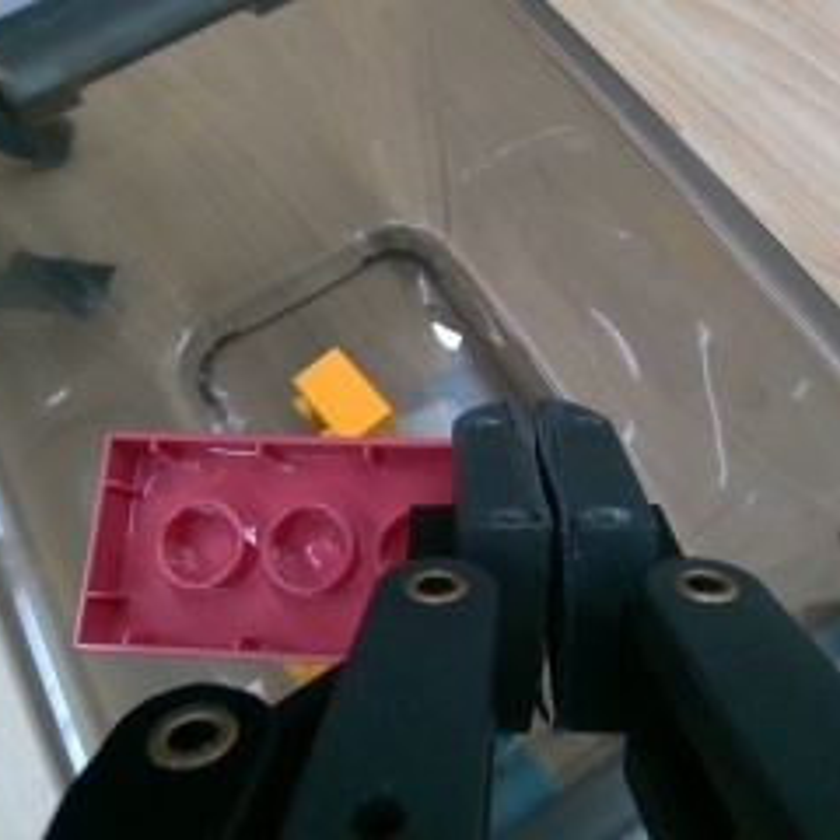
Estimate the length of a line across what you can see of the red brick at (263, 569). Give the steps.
Actual size ~ 3.0 cm
Edges: (261, 654), (267, 437)
Size in pixels = sqrt((267 - 261)**2 + (654 - 437)**2) = 217 px
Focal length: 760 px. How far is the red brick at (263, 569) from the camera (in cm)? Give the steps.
Depth = focal length * actual size / size in pixels = 760 * 3.0 / 217 = 10.5 cm
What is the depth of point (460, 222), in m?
0.30
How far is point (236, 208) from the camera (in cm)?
32.4
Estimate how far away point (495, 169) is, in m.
0.25
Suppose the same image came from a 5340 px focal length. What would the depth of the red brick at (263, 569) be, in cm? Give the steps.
Depth = focal length * actual size / size in pixels = 5340 * 3.0 / 217 = 73.8 cm
